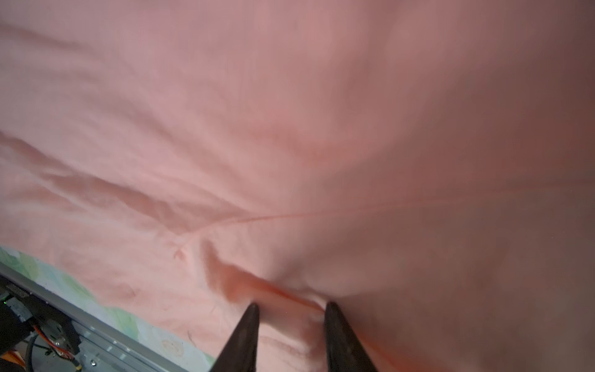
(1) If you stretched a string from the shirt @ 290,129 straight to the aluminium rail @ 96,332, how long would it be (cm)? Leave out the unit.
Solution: 35.0
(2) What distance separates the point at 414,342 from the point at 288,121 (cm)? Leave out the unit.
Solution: 9.6
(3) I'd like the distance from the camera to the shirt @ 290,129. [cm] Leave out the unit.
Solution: 7.0
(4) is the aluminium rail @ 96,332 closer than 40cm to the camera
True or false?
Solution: true
